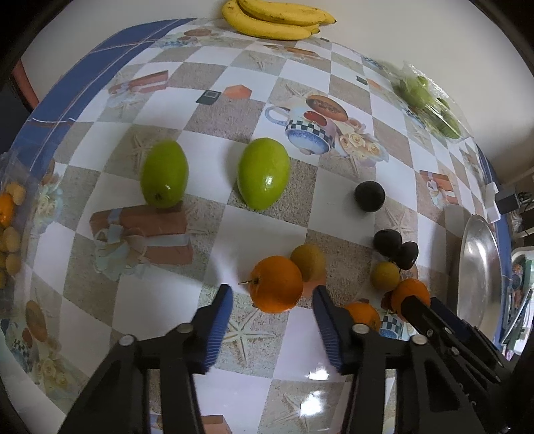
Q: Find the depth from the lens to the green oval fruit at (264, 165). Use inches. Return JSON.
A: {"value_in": 5.2}
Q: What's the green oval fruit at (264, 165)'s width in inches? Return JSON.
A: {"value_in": 1.4}
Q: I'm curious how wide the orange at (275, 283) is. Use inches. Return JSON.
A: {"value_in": 1.3}
